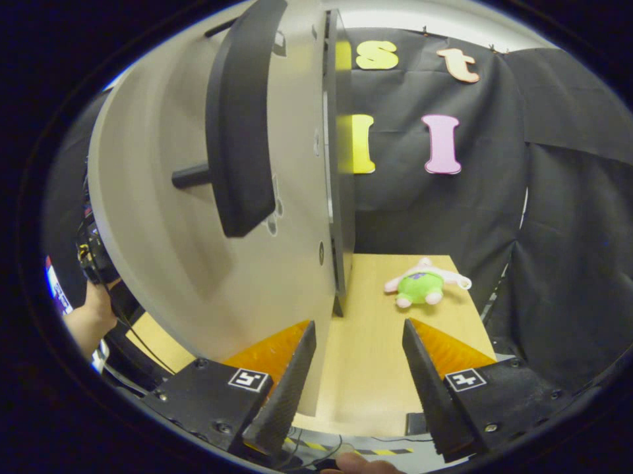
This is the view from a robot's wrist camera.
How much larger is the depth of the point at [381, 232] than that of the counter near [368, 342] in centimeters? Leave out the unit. 31.4
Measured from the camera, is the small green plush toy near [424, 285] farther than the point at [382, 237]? no
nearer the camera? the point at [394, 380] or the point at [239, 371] point at [239, 371]
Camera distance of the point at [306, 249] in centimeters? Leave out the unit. 23.4
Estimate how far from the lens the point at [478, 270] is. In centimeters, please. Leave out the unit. 64.1
